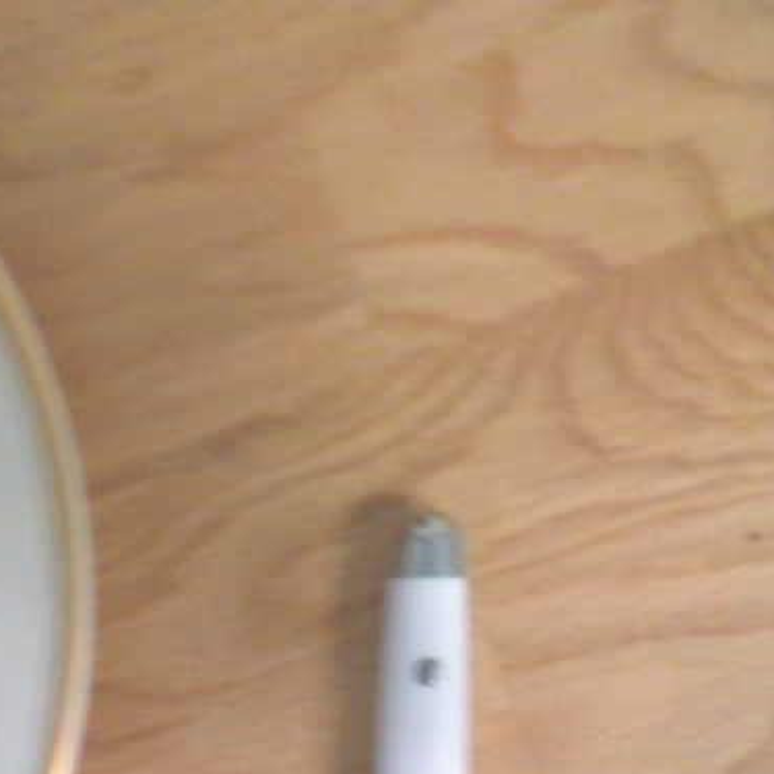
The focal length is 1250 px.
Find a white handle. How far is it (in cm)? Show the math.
Position in the image: (424, 760)
Endpoints: (376, 752), (469, 755)
Size in pixels = sqrt((469 - 376)**2 + (755 - 752)**2) = 93 px
Physical size ~ 1.6 cm
Depth = focal length * physical size / size in pixels = 1250 * 1.6 / 93 = 21.5 cm
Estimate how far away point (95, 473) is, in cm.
23.9
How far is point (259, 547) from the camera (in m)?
0.238
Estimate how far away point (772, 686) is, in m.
0.234
